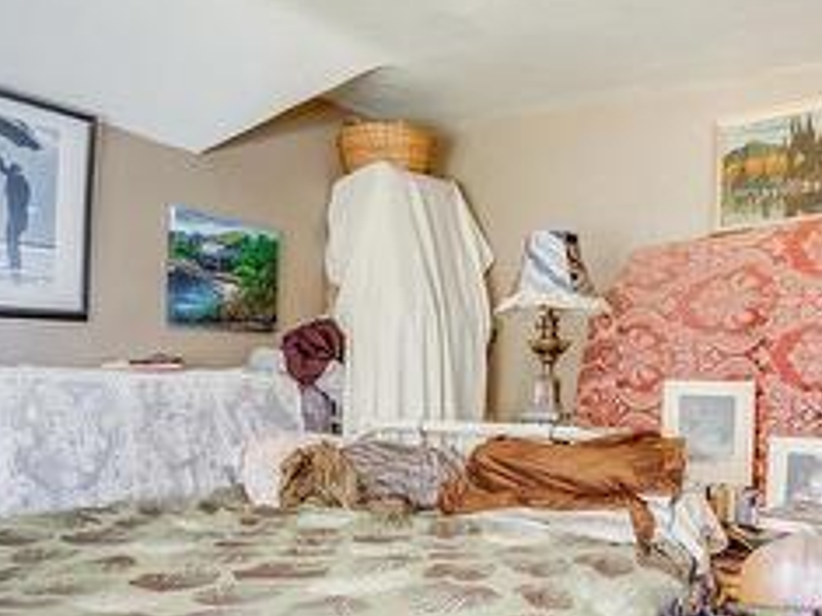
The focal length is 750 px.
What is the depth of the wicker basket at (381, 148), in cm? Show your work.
Edges: (336, 145), (437, 146)
Actual size ≈ 39.6 cm
Apparent size = √((437 − 336)² + (146 − 145)²) = 101 px
Distance from the camera = focal length × actual size / apparent size = 750 × 39.6 / 101 = 294.1 cm
